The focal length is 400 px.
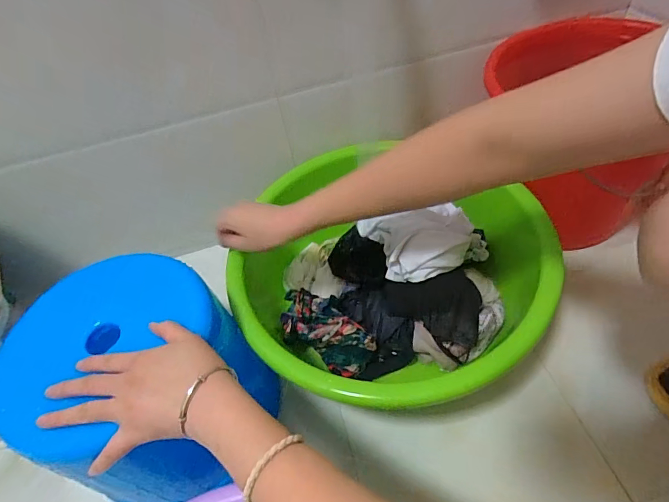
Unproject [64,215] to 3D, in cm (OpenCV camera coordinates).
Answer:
(-44.5, -5.8, 65.7)

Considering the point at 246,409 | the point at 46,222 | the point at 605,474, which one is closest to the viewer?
the point at 246,409

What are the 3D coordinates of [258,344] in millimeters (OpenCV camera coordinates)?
(-91, 112, 479)

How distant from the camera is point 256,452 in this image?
0.29m

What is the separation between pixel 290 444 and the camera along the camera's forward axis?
0.29m

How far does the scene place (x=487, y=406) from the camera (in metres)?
0.55

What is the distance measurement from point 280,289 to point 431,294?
0.859 ft

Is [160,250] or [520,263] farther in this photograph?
[160,250]

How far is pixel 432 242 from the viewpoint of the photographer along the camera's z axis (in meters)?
0.52

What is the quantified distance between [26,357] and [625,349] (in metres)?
0.73

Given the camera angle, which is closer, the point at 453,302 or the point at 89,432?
the point at 89,432

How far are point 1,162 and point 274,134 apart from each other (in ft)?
1.30

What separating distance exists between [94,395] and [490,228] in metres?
0.56

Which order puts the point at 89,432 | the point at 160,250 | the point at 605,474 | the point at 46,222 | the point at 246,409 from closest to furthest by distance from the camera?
the point at 246,409 → the point at 89,432 → the point at 605,474 → the point at 46,222 → the point at 160,250

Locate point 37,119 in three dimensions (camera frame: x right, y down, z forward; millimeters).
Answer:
(-412, -183, 552)

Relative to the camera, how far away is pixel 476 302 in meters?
0.56

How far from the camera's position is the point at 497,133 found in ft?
1.07

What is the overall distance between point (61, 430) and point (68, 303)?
146mm

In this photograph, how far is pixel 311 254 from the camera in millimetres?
702

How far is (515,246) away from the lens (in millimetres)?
575

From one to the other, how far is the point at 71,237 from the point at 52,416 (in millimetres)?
412

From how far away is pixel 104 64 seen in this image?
1.718 ft

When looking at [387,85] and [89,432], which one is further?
[387,85]
